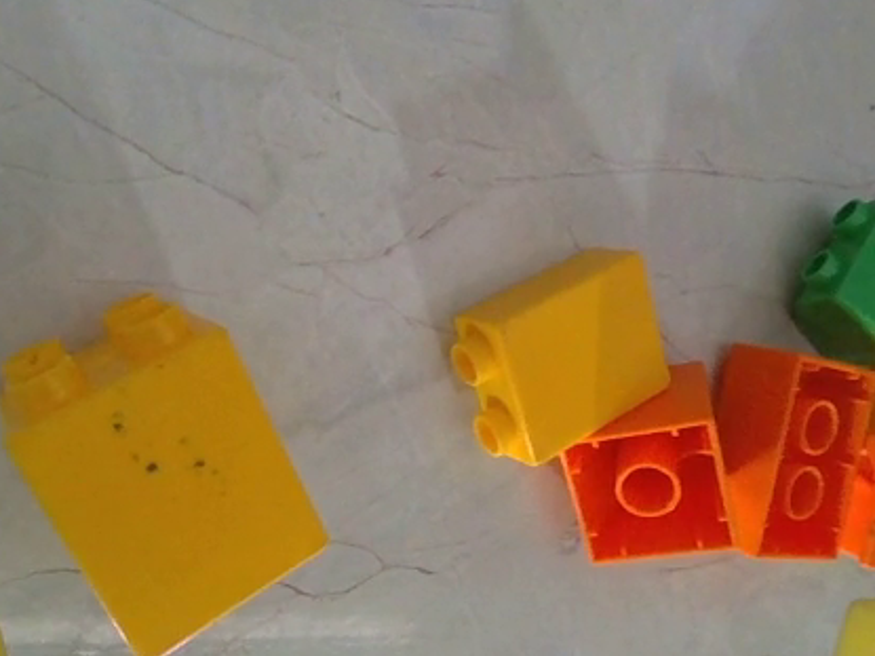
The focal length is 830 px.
Treating the image as a 2D array with row 0 at the bottom, is the smaller yellow brick at (557, 353) in a higher-numbered row than the orange lego at (646, 477)?
Answer:
yes
With a dark bar growing down from the image's top, would the smaller yellow brick at (557, 353) stay uncovered longer than the orange lego at (646, 477)?
Answer:
no
